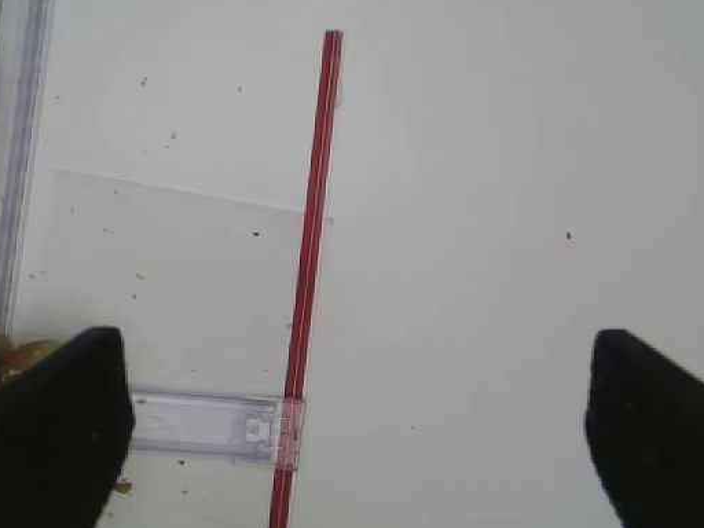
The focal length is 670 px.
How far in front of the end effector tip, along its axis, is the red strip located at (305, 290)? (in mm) 240 mm
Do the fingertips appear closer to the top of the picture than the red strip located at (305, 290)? no
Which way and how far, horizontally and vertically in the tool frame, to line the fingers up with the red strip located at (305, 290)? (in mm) 29 mm left; 119 mm down
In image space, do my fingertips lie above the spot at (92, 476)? yes
